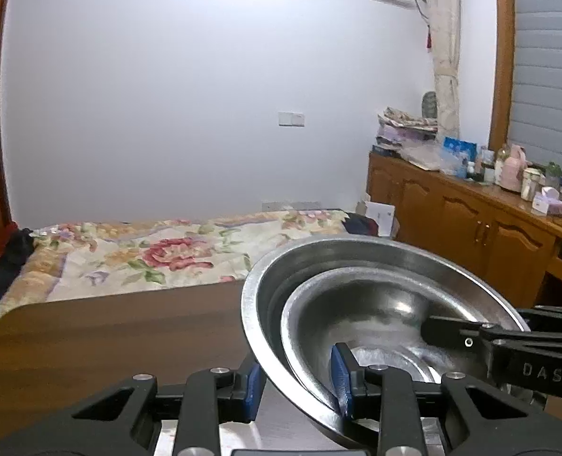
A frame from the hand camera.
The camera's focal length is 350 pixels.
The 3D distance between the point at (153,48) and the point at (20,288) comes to 1.54 m.
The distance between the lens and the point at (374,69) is 2.18 m.
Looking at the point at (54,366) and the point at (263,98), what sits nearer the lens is the point at (54,366).
